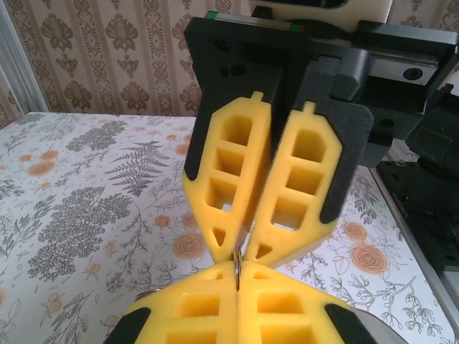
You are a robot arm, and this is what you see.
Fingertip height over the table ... 178 millimeters
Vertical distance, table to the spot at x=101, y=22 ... 178 millimeters
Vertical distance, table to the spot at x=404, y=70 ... 231 millimeters
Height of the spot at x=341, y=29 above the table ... 242 millimeters
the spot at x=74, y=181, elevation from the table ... 0 millimeters
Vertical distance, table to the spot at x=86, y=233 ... 0 millimeters
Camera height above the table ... 261 millimeters
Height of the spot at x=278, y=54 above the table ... 236 millimeters
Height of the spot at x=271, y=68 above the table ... 231 millimeters
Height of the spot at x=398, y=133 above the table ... 203 millimeters
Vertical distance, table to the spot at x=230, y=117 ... 218 millimeters
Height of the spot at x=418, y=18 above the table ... 188 millimeters
